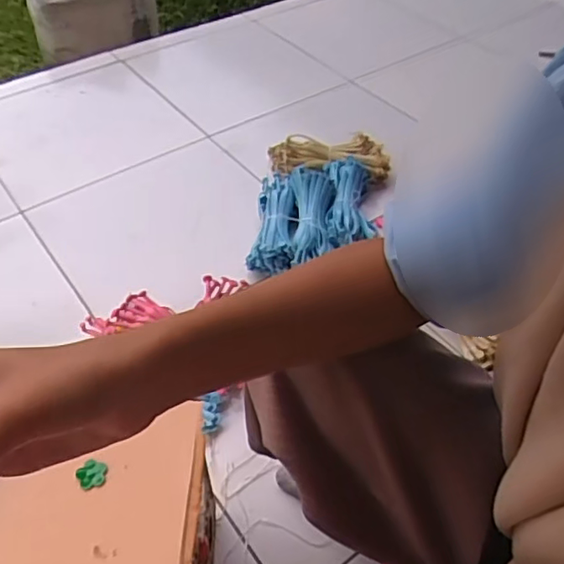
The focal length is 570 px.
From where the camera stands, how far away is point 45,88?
1.234 m

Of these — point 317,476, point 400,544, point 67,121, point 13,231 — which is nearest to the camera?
point 317,476

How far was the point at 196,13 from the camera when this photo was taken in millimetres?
1927

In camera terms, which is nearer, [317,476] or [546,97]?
[317,476]

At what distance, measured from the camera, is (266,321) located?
1.004ft

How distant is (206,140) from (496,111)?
77.6cm

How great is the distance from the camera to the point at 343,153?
1.038 meters

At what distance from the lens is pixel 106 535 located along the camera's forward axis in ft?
1.379

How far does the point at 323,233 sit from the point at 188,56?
687 mm

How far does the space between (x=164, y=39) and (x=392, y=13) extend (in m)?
0.646

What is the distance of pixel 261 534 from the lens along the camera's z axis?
2.150 feet

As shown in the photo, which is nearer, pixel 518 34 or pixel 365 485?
pixel 365 485

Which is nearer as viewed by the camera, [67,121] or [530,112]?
[67,121]

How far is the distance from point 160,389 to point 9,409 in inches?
2.67

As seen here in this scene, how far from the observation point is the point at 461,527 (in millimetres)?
429

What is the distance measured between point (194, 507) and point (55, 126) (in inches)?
38.55

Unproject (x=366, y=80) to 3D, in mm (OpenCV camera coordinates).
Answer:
(186, -445, 1264)

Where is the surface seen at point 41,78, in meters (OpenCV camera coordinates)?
(-0.538, -0.456, 1.284)

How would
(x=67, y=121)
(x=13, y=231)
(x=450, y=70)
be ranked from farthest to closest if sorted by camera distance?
(x=450, y=70)
(x=67, y=121)
(x=13, y=231)

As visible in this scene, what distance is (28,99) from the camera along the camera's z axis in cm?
119.9

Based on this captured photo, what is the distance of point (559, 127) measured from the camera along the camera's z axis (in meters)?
1.495

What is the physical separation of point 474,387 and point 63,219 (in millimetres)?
861

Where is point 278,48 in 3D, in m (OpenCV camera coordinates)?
(-0.009, -0.579, 1.421)
